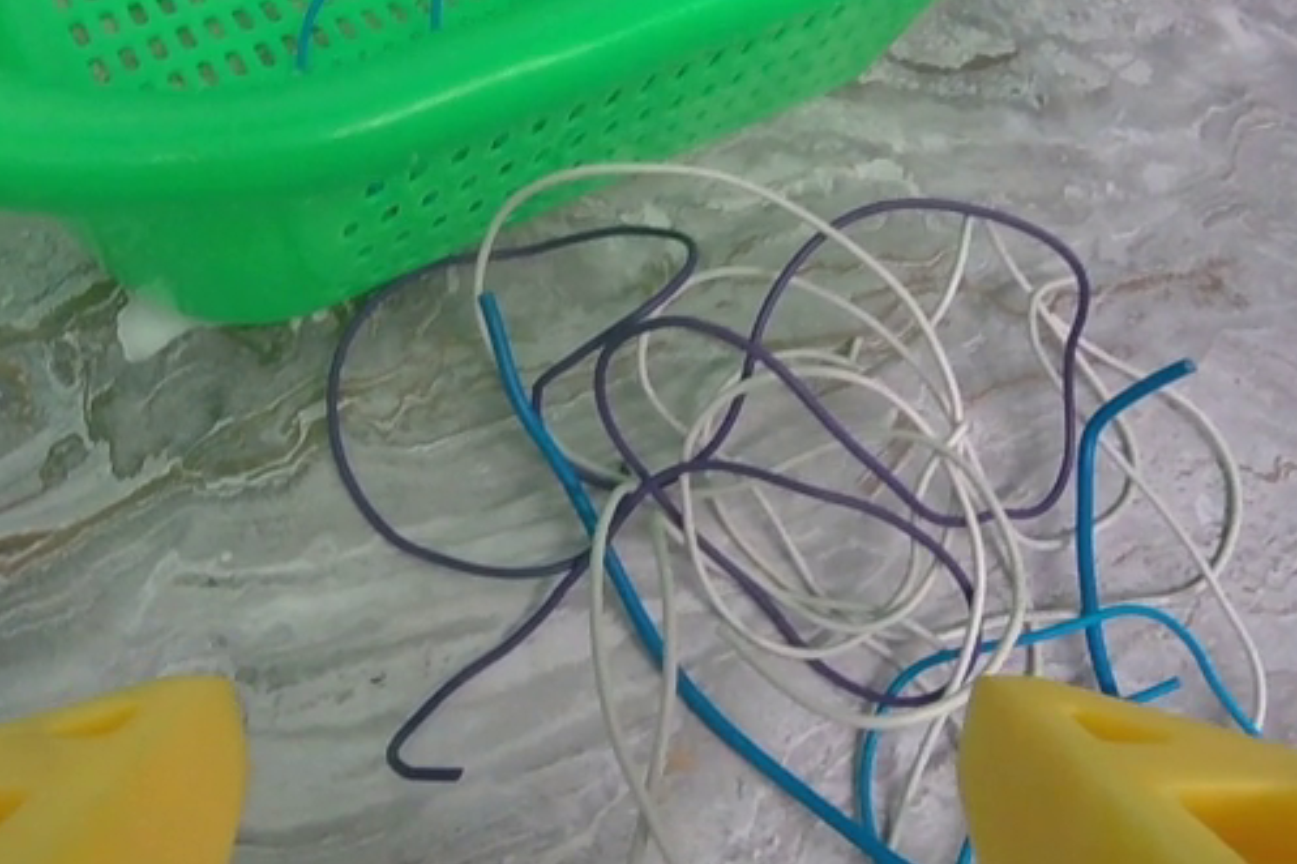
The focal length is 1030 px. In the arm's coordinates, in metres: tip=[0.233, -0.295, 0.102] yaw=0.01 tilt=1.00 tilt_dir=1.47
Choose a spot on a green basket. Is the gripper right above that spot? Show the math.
Green basket: at (523, 113)
Going straight down, the gripper lands at: (509, 834)
Offset right in the picture: about -0.011 m
Offset up in the picture: about 0.067 m
Picture right, in the arm's axes = (cos(yaw), sin(yaw)) = (cos(0.01), sin(0.01)) = (1.000, 0.010)
Picture up, in the arm's axes = (-sin(yaw), cos(yaw)) = (-0.010, 1.000)
Move = offset right * picture right + offset up * picture up = -0.011 * (1.000, 0.010) + 0.067 * (-0.010, 1.000) = (-0.012, 0.067) m
Target = tip + move = (0.233, -0.295) + (-0.012, 0.067) = (0.221, -0.228) m
Distance to move = sqrt((-0.012)^2 + 0.067^2) = 0.068 m
Lined up (within 0.02 m)? 0.068 >= 0.02, so no
